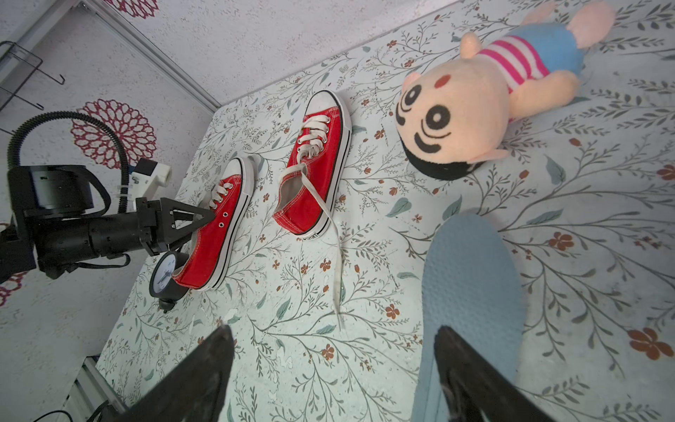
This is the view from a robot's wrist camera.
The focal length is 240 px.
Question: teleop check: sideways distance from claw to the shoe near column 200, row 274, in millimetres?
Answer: Just about 226 mm left.

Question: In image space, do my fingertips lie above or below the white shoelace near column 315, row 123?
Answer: The fingertips appear below the white shoelace near column 315, row 123 in the image.

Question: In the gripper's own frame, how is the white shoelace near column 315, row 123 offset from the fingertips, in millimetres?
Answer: It's 34 mm left, 29 mm up and 330 mm forward.

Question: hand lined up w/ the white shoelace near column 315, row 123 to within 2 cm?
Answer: no

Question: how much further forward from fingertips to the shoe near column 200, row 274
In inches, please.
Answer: 9.5 in.

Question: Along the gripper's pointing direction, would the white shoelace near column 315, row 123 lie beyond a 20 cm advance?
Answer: yes

